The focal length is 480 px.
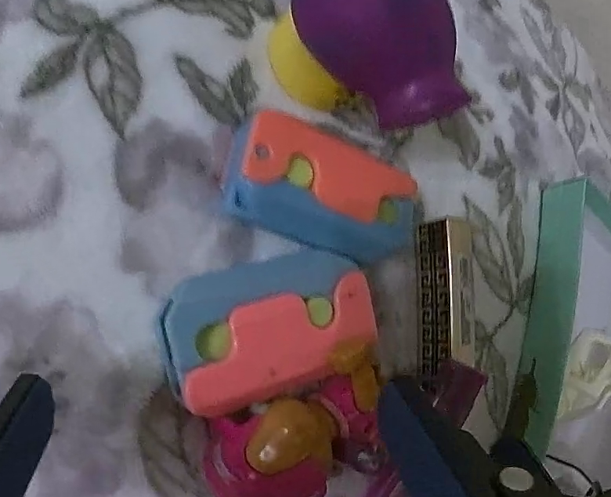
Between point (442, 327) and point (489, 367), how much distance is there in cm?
5.4

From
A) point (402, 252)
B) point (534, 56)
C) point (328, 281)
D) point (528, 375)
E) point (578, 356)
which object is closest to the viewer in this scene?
point (328, 281)

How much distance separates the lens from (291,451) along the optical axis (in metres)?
0.125

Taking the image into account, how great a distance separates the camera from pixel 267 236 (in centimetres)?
16.9

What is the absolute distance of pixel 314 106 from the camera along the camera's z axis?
185 mm

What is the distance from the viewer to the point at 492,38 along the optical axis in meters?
0.266

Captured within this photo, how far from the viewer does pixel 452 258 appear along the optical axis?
0.187 meters

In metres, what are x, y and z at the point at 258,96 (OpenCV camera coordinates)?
(-0.016, -0.058, 0.176)

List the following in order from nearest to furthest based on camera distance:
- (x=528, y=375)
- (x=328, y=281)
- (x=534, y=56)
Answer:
(x=328, y=281) → (x=528, y=375) → (x=534, y=56)

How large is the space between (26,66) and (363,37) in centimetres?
11.2

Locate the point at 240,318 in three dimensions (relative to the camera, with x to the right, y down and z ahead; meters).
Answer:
(-0.019, 0.021, 0.139)

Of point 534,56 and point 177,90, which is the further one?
point 534,56

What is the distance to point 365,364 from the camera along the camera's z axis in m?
0.157

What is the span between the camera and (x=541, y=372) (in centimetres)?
21.4

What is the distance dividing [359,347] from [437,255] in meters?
0.058

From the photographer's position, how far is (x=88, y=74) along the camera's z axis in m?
0.145

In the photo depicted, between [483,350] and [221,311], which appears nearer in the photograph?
[221,311]

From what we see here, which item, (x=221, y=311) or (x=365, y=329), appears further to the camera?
(x=365, y=329)

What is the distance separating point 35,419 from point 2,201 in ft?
0.241

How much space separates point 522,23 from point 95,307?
0.329 m

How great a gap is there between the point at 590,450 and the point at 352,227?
0.824ft

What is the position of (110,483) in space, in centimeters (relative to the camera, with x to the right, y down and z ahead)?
(-5.9, 7.5, 13.0)

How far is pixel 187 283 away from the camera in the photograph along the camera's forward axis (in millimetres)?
138
